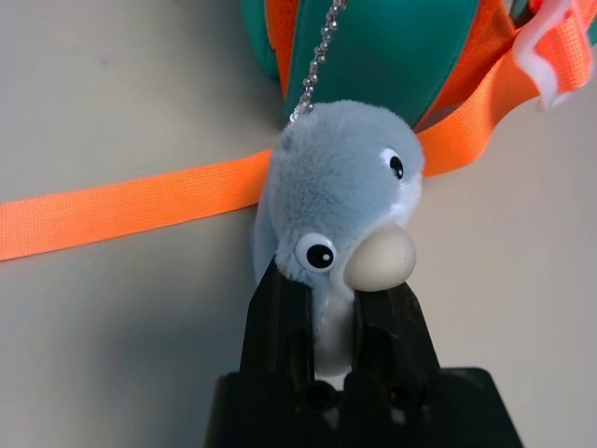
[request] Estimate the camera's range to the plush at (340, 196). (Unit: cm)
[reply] about 8.7 cm
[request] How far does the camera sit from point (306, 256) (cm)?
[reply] about 8.8 cm
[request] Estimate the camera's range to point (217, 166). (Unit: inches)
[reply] about 6.3 in
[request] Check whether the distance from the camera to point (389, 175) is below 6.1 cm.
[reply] no
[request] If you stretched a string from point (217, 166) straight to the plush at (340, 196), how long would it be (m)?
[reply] about 0.088 m
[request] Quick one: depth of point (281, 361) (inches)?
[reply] about 2.9 in
